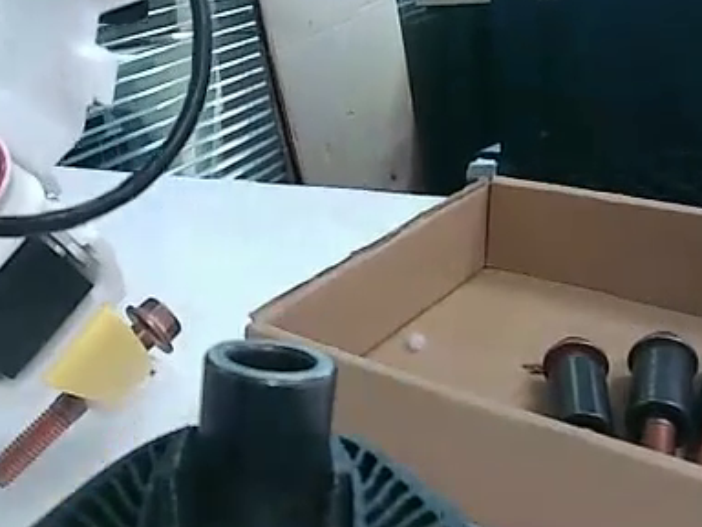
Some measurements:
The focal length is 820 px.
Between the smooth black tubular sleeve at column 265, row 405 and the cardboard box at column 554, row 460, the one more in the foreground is the smooth black tubular sleeve.
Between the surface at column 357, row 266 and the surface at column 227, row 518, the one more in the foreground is the surface at column 227, row 518.
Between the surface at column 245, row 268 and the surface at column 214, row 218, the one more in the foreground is the surface at column 245, row 268.
